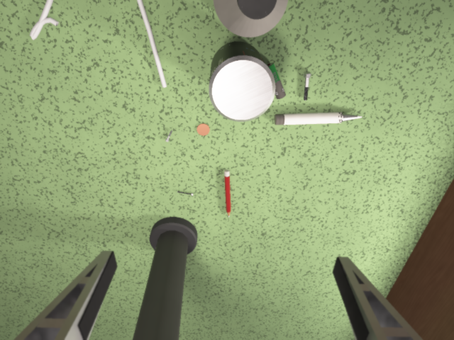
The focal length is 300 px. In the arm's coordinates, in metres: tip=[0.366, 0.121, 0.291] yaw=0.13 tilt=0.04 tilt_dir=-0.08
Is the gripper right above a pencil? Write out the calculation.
Pencil: pixel (228, 191)
Spot straight below the gripper: (220, 96)
Gap right in the image ≈ 0.015 m
Gap up in the image ≈ -0.201 m
Image right, in the arm's axes = (cos(yaw), sin(yaw)) = (cos(0.13), sin(0.13)) = (0.992, 0.130)
Image up, in the arm's axes = (-sin(yaw), cos(yaw)) = (-0.130, 0.992)
Move = gap right · image right + gap up · image up = 0.015 · (0.992, 0.130) + (-0.201) · (-0.130, 0.992) = (0.041, -0.197) m
New position = tip + move = (0.366, 0.121) + (0.041, -0.197) = (0.407, -0.076) m
Length of the move = √(0.041² + (-0.197)²) = 0.201 m
Lined up (within 0.02 m)? 0.201 ≥ 0.02, so no
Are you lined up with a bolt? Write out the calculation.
Bolt: pixel (306, 77)
Spot straight below the gripper: (220, 96)
Gap right in the image ≈ 0.122 m
Gap up in the image ≈ -0.003 m
Image right, in the arm's axes = (cos(yaw), sin(yaw)) = (cos(0.13), sin(0.13)) = (0.992, 0.130)
Image up, in the arm's axes = (-sin(yaw), cos(yaw)) = (-0.130, 0.992)
Move = gap right · image right + gap up · image up = 0.122 · (0.992, 0.130) + (-0.003) · (-0.130, 0.992) = (0.121, 0.013) m
New position = tip + move = (0.366, 0.121) + (0.121, 0.013) = (0.487, 0.134) m
Length of the move = √(0.121² + 0.013²) = 0.122 m
Lined up (within 0.02 m)? 0.122 ≥ 0.02, so no
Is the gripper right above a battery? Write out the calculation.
Battery: pixel (279, 84)
Spot straight below the gripper: (220, 96)
Gap right in the image ≈ 0.083 m
Gap up in the image ≈ -0.013 m (as if seen from straight overhead; perspective puts the point's pixel above the landing spot)
Image right, in the arm's axes = (cos(yaw), sin(yaw)) = (cos(0.13), sin(0.13)) = (0.992, 0.130)
Image up, in the arm's axes = (-sin(yaw), cos(yaw)) = (-0.130, 0.992)
Move = gap right · image right + gap up · image up = 0.083 · (0.992, 0.130) + (-0.013) · (-0.130, 0.992) = (0.084, -0.002) m
New position = tip + move = (0.366, 0.121) + (0.084, -0.002) = (0.450, 0.119) m
Length of the move = √(0.084² + (-0.002)²) = 0.084 m
Lined up (within 0.02 m)? 0.084 ≥ 0.02, so no
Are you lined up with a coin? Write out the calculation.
Coin: pixel (203, 129)
Spot straight below the gripper: (220, 96)
Gap right in the image ≈ -0.026 m
Gap up in the image ≈ -0.086 m
Image right, in the arm's axes = (cos(yaw), sin(yaw)) = (cos(0.13), sin(0.13)) = (0.992, 0.130)
Image up, in the arm's axes = (-sin(yaw), cos(yaw)) = (-0.130, 0.992)
Move = gap right · image right + gap up · image up = -0.026 · (0.992, 0.130) + (-0.086) · (-0.130, 0.992) = (-0.015, -0.089) m
New position = tip + move = (0.366, 0.121) + (-0.015, -0.089) = (0.351, 0.032) m
Length of the move = √((-0.015)² + (-0.089)²) = 0.090 m
Lined up (within 0.02 m)? 0.090 ≥ 0.02, so no
